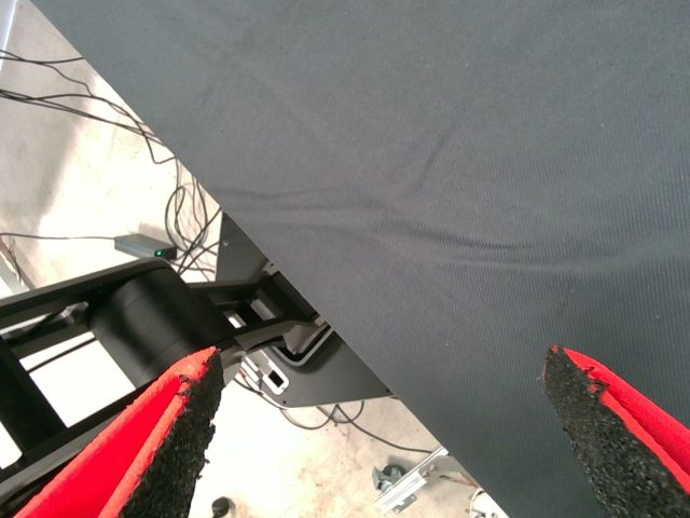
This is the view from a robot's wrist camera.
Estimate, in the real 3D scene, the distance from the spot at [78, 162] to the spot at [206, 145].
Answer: It comes to 198.1cm.
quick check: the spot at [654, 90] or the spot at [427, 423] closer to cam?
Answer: That would be the spot at [654, 90].
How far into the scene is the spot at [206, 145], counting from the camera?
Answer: Close to 22.7cm.
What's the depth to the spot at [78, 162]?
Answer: Its depth is about 181.8cm.
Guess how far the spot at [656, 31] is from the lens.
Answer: About 13.8cm.
